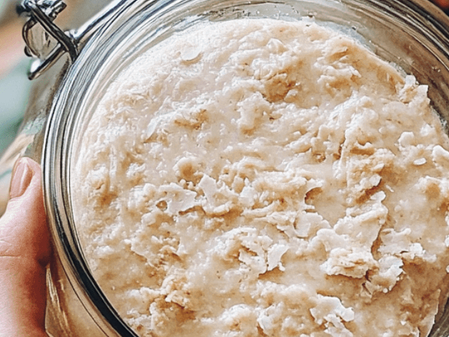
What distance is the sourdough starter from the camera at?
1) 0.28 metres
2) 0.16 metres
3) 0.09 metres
1

